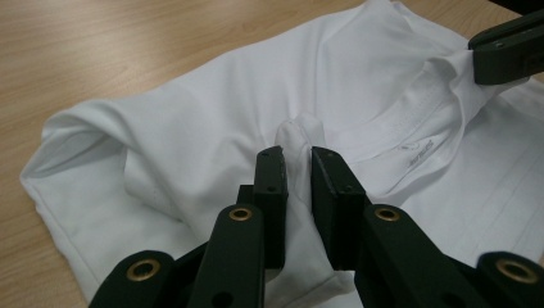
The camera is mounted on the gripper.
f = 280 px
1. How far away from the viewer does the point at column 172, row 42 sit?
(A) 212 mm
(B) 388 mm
A
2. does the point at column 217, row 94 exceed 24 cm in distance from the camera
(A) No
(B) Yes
A
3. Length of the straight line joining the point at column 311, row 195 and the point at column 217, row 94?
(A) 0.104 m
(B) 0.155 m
A
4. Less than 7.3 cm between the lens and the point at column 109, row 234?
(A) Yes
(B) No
B
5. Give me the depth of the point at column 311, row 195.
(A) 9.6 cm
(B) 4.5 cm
A
